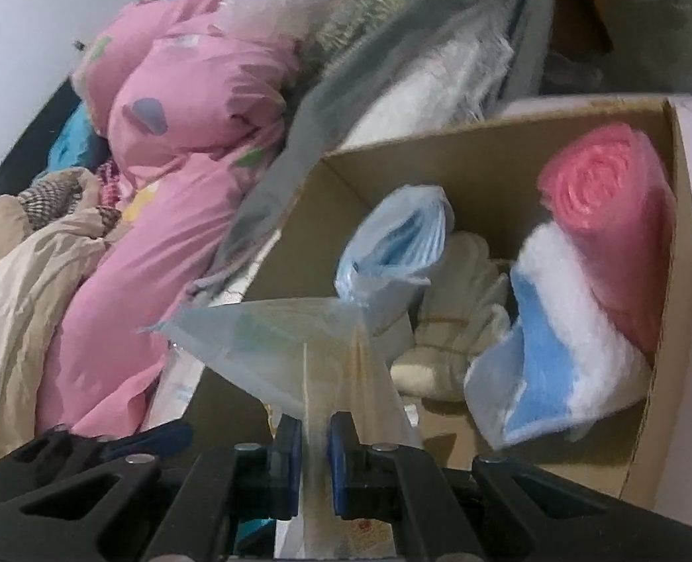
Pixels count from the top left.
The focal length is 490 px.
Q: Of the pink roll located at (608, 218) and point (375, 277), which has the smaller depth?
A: That's the pink roll located at (608, 218).
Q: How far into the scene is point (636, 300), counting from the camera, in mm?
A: It's 170 mm away.
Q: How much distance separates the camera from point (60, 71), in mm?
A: Approximately 1867 mm.
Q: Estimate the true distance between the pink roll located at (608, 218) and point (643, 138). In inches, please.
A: approx 1.3 in
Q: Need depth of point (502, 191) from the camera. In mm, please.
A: Around 245 mm.
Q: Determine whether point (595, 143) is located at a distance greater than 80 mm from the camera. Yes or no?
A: Yes.
